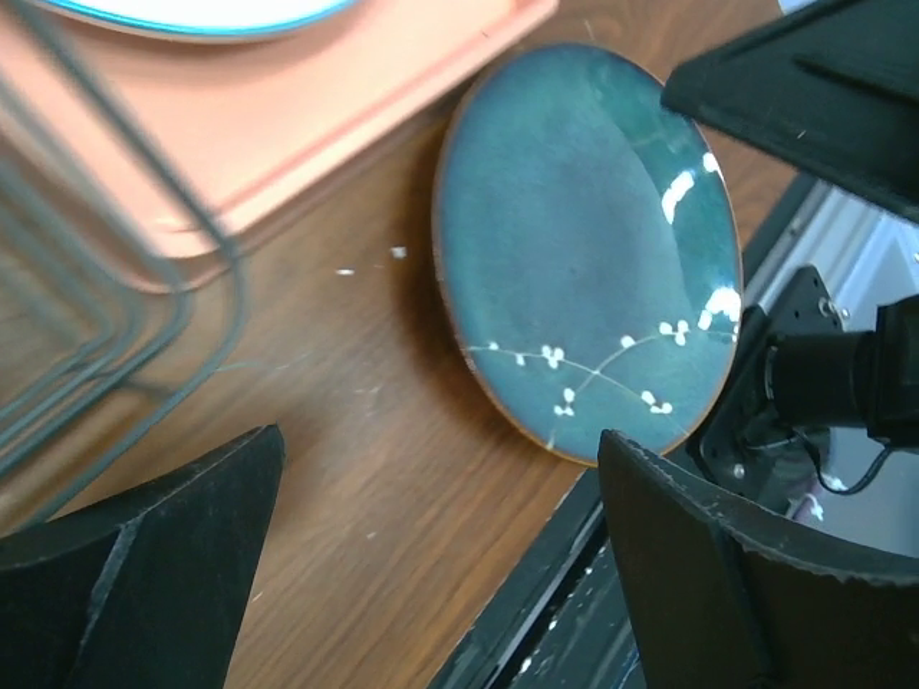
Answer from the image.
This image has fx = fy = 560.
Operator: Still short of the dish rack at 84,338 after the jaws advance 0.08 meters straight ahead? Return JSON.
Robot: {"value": false}
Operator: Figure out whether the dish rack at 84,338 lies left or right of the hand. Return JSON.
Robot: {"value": "left"}
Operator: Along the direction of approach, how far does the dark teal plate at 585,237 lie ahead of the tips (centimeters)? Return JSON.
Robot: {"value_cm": 16.5}
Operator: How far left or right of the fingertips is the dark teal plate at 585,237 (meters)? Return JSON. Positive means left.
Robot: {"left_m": -0.072}
